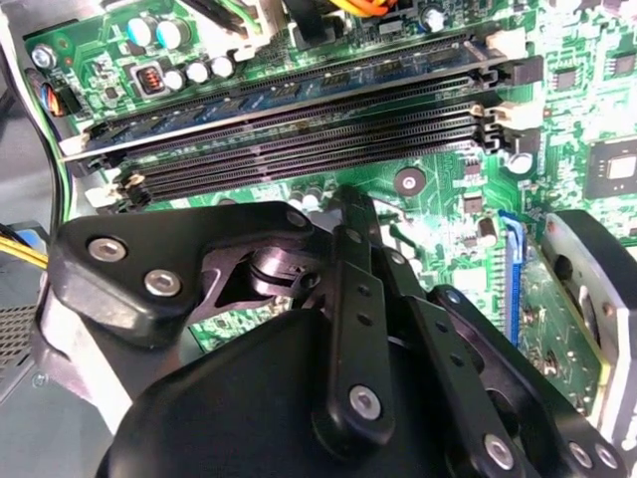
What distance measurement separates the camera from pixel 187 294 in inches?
2.80

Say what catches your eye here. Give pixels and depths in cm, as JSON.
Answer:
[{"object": "green motherboard", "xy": [446, 184], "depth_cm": 14.9}]

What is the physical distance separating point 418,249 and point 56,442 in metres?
0.16

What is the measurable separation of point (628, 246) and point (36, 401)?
22.6cm

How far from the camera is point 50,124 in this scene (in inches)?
6.06

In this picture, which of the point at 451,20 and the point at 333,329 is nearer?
the point at 333,329

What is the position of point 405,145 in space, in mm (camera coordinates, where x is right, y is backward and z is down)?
(31, -137, -32)

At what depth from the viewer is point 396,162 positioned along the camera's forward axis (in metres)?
0.15

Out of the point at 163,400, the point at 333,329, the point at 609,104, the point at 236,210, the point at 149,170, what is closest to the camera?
the point at 163,400

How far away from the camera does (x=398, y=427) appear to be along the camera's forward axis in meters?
0.07

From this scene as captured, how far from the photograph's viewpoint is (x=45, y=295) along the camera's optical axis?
0.230 feet

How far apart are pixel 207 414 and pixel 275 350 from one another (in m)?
0.02

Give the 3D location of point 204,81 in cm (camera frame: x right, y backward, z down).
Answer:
(-3.7, -12.7, -5.0)

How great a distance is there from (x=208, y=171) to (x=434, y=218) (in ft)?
0.30

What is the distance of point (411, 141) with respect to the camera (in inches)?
5.36

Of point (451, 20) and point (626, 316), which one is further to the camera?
point (451, 20)

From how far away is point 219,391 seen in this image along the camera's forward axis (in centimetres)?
6.1

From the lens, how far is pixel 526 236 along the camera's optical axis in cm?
14.0
